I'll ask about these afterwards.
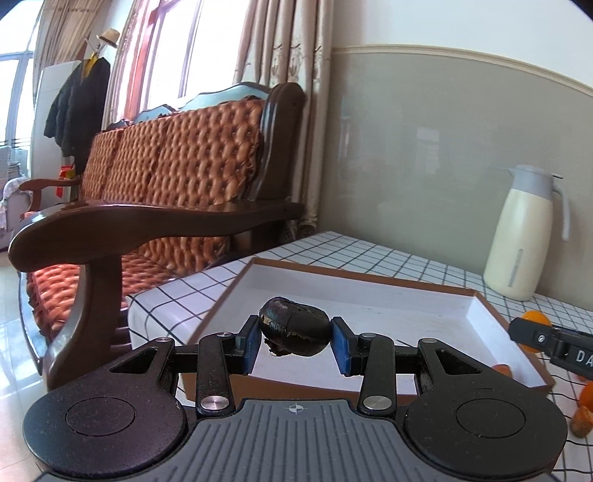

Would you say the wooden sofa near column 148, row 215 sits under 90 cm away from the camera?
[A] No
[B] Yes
B
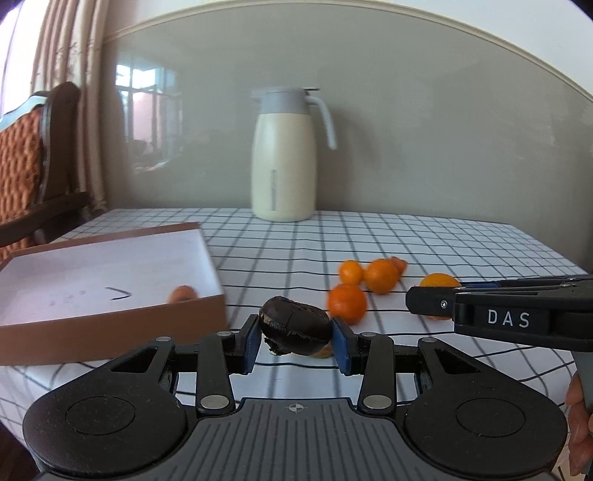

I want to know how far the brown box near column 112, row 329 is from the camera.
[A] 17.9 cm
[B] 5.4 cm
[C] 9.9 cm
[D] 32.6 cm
A
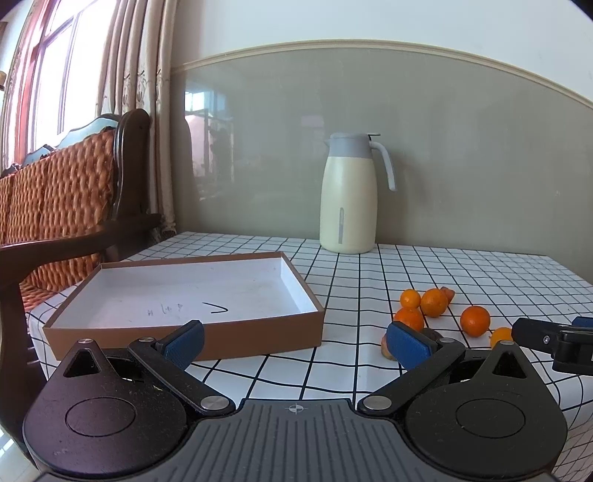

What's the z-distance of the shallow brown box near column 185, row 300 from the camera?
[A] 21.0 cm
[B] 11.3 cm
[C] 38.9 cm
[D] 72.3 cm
C
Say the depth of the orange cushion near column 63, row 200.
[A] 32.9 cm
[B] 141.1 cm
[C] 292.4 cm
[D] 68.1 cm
D
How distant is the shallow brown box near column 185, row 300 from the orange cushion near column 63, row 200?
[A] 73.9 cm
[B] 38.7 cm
A
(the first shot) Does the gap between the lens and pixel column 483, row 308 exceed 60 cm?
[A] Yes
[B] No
B
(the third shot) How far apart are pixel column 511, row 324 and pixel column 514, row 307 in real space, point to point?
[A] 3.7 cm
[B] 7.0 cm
B
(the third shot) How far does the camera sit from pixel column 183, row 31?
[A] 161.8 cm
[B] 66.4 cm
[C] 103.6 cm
B
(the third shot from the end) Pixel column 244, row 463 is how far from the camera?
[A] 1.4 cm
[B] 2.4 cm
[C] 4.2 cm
C
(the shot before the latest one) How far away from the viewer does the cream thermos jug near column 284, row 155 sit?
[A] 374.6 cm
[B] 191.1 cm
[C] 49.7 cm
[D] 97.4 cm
C
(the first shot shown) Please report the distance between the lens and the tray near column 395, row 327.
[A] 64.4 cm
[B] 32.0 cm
B
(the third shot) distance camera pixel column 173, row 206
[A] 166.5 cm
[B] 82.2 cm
B
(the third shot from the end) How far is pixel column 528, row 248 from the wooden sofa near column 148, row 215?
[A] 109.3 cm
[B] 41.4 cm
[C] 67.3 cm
C
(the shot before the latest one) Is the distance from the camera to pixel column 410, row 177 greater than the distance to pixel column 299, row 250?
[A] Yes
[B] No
A
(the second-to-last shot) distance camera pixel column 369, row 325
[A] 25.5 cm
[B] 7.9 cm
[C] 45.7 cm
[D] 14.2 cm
A
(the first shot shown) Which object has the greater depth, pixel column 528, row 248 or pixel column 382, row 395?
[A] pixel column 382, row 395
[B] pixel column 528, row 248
B
